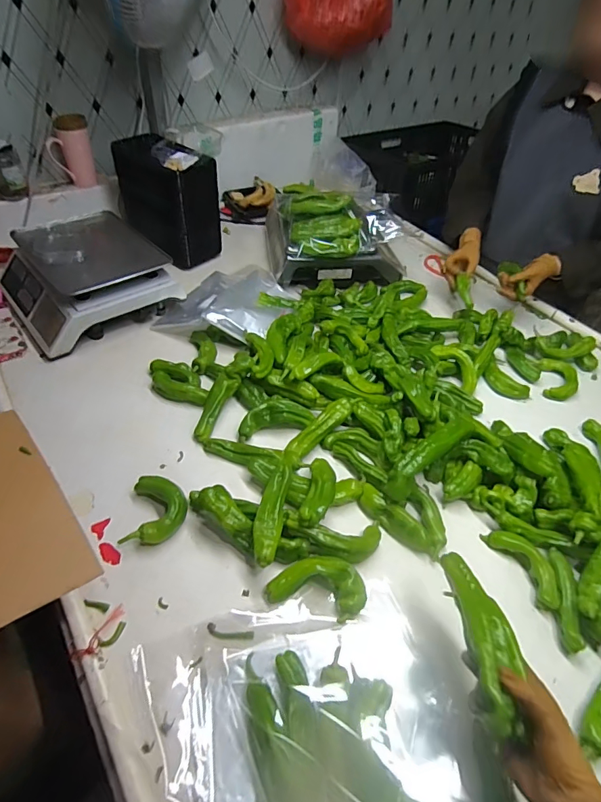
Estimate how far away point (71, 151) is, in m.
1.12
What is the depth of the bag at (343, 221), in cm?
107.8
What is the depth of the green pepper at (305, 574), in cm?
59.6
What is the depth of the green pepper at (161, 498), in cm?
65.6
